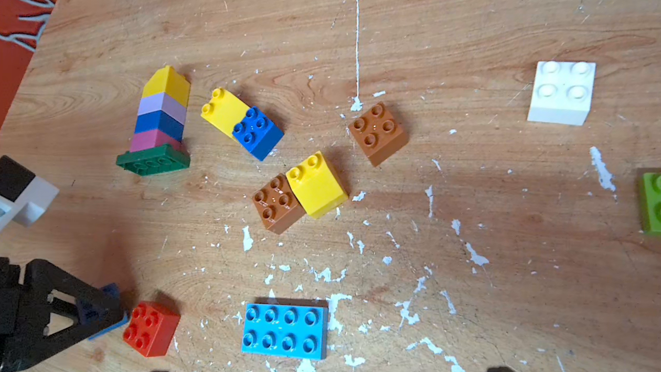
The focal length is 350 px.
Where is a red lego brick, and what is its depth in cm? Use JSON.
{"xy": [151, 329], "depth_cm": 28.4}
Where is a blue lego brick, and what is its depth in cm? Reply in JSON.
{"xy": [284, 331], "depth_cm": 25.2}
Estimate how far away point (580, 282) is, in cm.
20.3
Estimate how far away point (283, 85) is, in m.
0.34
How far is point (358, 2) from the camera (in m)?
0.34
